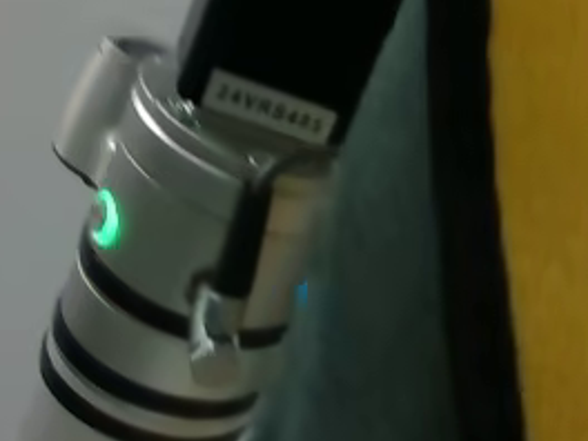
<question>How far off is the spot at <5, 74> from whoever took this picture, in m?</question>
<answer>The spot at <5, 74> sits about 0.77 m away.</answer>
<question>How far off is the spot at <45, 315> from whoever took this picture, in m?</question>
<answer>The spot at <45, 315> sits about 0.76 m away.</answer>
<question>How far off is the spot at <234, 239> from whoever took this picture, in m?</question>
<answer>The spot at <234, 239> sits about 0.31 m away.</answer>
